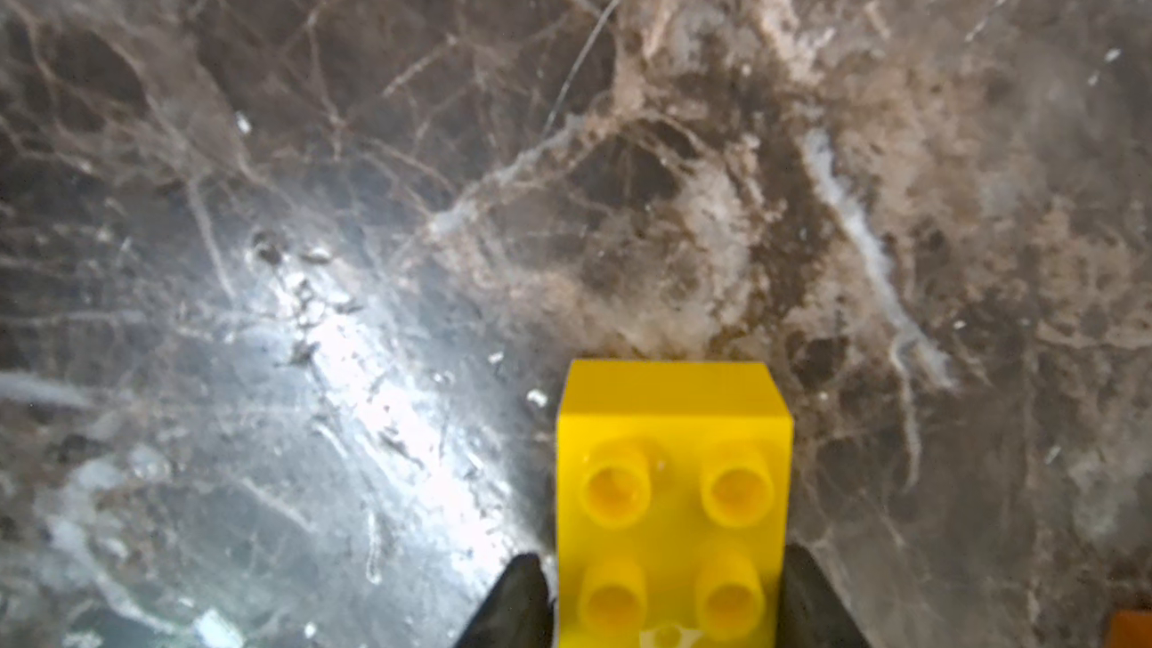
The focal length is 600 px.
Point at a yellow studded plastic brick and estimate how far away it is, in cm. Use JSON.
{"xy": [672, 414], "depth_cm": 8.1}
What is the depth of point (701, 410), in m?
0.08
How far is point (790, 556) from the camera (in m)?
0.09
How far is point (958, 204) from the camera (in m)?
0.10
